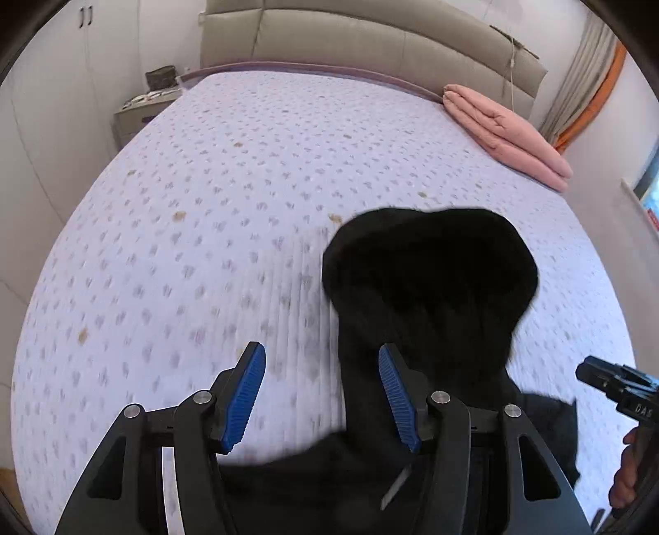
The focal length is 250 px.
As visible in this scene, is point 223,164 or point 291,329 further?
point 223,164

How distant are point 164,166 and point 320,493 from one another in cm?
56.2

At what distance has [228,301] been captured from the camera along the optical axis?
271 mm

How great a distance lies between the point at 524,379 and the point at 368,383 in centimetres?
27.1

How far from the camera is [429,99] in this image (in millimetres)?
956

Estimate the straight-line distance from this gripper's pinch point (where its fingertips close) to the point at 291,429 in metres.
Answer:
0.134

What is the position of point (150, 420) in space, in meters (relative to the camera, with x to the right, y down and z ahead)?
(-0.058, 0.047, 0.062)

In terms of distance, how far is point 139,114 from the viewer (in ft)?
2.853

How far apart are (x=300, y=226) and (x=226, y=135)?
1.094 feet

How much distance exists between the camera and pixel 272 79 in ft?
2.496

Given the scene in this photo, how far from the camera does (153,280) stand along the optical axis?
0.267 metres

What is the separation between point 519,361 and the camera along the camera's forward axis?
288mm

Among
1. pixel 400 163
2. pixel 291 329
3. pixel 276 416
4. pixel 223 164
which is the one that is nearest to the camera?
pixel 276 416

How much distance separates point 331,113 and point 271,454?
774 millimetres

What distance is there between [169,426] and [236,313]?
209mm

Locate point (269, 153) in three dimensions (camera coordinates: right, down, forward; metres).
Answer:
(-0.106, -0.249, 0.446)

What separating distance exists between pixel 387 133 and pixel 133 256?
25.91 inches

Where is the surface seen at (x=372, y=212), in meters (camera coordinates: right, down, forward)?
(0.050, -0.070, 0.252)

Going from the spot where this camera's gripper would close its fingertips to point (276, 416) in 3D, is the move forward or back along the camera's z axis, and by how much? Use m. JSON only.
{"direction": "forward", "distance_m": 0.083}

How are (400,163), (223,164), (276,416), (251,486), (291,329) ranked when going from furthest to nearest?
(400,163), (223,164), (291,329), (276,416), (251,486)

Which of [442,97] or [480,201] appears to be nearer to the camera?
[480,201]

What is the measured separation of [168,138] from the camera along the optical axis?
0.454 meters

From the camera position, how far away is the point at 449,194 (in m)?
0.481

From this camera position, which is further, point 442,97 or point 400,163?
point 442,97

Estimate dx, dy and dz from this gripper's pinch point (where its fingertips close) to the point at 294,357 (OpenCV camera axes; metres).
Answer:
(-0.029, 0.043, 0.120)

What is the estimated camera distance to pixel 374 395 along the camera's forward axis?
8.41 inches

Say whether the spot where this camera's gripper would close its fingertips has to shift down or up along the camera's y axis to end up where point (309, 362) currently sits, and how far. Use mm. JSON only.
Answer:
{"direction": "down", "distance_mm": 48}
